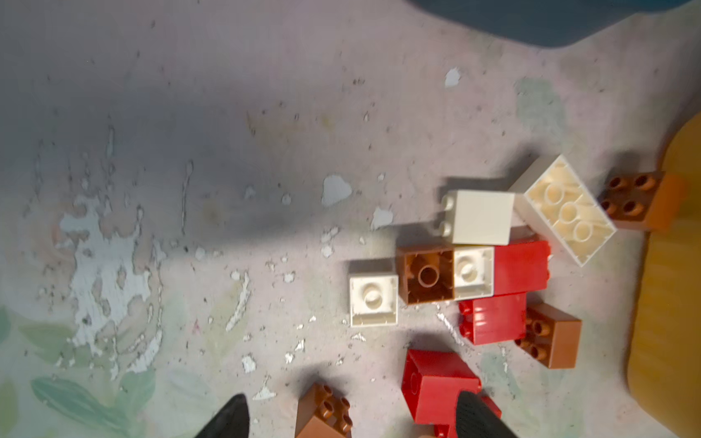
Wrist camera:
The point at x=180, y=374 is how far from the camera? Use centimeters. 18.2 cm
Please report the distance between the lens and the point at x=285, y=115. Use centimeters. 17.6 cm
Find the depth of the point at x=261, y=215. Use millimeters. 179 mm
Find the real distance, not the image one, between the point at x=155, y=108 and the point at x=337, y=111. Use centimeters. 10.5 cm
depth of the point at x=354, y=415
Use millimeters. 199 mm
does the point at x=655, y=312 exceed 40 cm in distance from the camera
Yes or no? no
